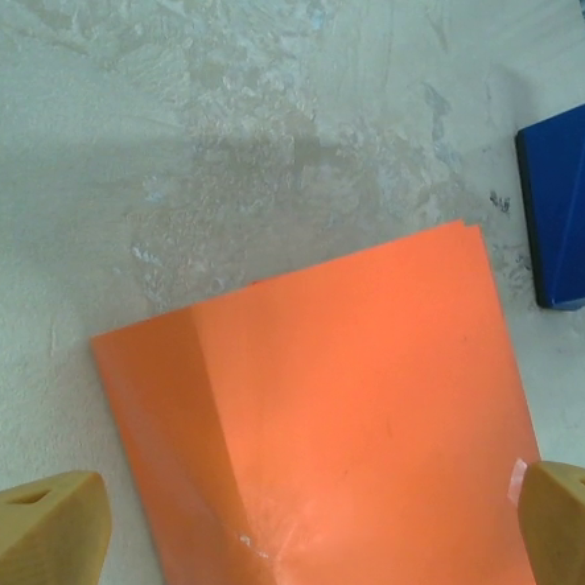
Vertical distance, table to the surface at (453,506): 8 centimetres
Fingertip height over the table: 11 centimetres
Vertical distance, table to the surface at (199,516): 4 centimetres
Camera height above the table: 18 centimetres
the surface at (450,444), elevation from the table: 8 centimetres
